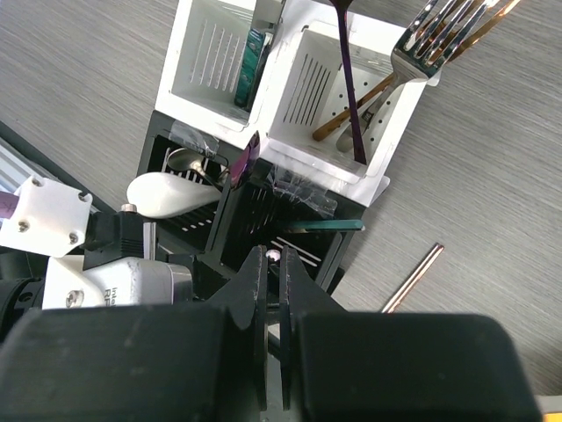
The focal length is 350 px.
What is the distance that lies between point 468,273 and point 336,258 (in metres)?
0.159

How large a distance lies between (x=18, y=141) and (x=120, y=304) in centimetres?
60.9

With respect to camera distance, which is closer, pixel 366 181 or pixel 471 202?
pixel 366 181

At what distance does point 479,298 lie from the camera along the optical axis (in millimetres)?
327

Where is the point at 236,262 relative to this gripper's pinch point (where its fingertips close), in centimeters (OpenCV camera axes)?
(-3.5, 2.5, 13.7)

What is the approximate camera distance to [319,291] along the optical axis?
0.093m

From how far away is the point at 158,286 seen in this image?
0.107 meters

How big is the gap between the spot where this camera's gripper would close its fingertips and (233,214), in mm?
112

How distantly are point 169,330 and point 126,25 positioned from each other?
1.650ft

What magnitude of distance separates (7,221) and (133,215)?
1.33 inches

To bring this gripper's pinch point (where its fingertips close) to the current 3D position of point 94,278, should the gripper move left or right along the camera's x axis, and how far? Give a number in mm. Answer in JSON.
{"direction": "left", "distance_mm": 55}

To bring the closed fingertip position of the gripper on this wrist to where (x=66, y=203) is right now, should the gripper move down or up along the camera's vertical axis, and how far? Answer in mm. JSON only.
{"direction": "up", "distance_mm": 20}

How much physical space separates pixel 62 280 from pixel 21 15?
0.589 m

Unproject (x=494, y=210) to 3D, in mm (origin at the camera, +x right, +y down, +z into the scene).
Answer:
(193, 0, 309)

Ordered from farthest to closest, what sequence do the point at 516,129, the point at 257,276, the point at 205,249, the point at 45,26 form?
the point at 45,26, the point at 516,129, the point at 205,249, the point at 257,276

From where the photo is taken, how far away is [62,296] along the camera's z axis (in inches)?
4.17

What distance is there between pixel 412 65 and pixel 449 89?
0.446 feet

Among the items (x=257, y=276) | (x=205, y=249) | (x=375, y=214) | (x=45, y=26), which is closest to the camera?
(x=257, y=276)

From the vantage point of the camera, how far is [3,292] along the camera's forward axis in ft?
0.564

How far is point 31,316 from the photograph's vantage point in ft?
0.116

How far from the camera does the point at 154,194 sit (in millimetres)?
283

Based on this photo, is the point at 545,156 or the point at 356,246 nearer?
the point at 545,156

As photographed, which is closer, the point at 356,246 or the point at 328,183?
the point at 328,183

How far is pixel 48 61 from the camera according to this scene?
0.495m

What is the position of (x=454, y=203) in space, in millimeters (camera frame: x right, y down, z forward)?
(162, -7, 321)

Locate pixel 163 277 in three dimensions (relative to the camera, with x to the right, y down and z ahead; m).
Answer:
(-0.038, 0.021, 0.110)

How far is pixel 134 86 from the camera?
442 mm
